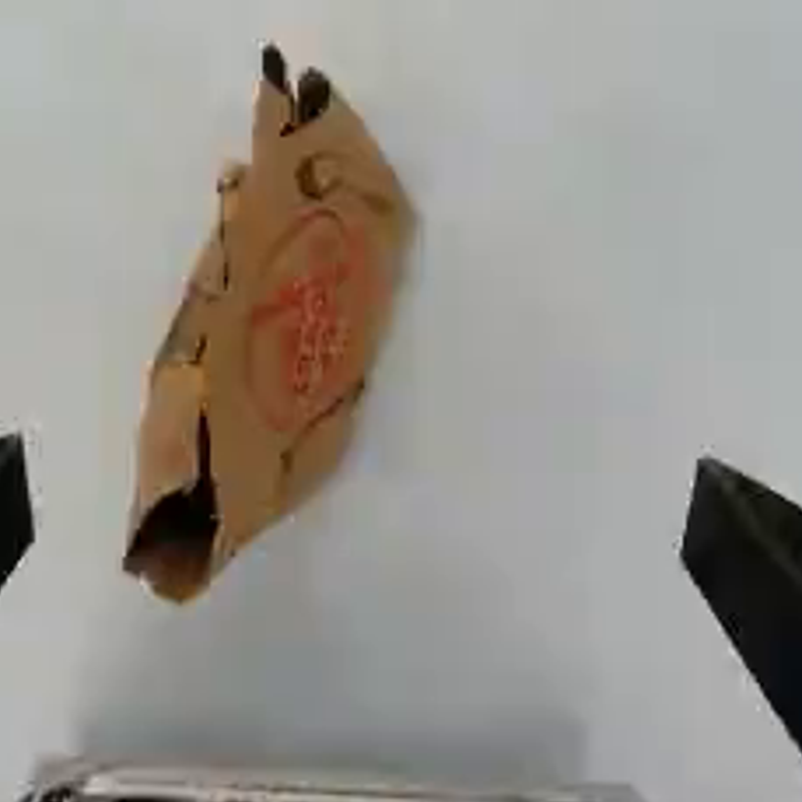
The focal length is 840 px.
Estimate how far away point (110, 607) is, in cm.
82.9
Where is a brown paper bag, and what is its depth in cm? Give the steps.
Position in the image: (288, 302)
Edge pixels: (180, 599), (353, 114)
Span in the image = sqrt((353 - 180)**2 + (599 - 114)**2) = 515 px
Actual span ~ 34.1 cm
Depth = focal length * actual span / span in the image = 840 * 34.1 / 515 = 55.6 cm
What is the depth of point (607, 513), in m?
0.833
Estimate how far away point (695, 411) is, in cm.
84.1
